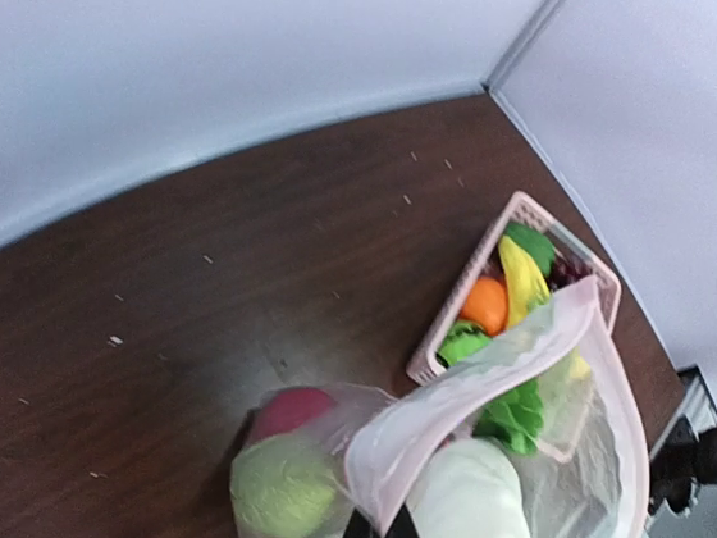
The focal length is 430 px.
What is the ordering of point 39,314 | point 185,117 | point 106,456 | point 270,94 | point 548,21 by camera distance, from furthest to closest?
point 548,21, point 270,94, point 185,117, point 39,314, point 106,456

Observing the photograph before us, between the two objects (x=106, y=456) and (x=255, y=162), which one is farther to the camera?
(x=255, y=162)

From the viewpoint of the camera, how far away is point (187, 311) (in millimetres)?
440

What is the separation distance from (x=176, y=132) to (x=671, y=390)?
0.882 meters

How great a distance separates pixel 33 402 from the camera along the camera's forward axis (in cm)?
34.6

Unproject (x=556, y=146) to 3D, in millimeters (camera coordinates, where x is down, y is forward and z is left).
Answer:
(-241, 749, -378)

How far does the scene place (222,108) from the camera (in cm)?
51.1

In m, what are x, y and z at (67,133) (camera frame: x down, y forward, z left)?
(-0.152, 0.385, 0.319)

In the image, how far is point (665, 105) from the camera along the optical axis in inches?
21.25

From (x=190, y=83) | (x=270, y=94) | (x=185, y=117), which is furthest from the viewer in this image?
(x=270, y=94)

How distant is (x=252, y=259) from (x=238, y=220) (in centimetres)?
5.4

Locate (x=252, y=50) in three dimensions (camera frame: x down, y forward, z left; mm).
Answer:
(-257, 454, 125)

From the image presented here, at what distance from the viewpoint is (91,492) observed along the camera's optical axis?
330mm

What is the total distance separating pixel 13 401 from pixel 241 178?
0.380 metres

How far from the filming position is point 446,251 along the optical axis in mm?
572

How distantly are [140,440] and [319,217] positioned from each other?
33.3cm

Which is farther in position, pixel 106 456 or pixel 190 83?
pixel 190 83

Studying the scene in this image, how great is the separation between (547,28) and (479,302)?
55.3 centimetres

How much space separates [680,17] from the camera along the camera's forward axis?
45.4 centimetres

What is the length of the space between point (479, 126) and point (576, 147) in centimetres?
19.3

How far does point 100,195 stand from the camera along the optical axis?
1.526 ft

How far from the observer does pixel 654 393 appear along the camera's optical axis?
0.589 meters

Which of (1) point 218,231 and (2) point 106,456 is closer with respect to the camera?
(2) point 106,456
